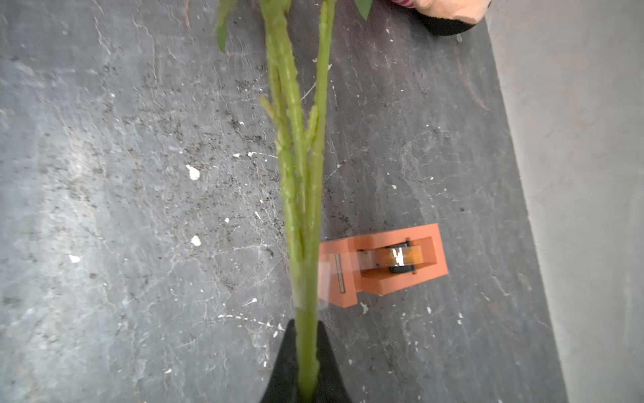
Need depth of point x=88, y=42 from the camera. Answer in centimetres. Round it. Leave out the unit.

17

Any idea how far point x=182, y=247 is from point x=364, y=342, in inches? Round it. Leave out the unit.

7

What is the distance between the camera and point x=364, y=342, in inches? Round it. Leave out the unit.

9

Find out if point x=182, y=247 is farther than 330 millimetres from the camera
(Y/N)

N

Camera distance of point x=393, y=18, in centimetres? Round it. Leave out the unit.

33

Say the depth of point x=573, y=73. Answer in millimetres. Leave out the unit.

365

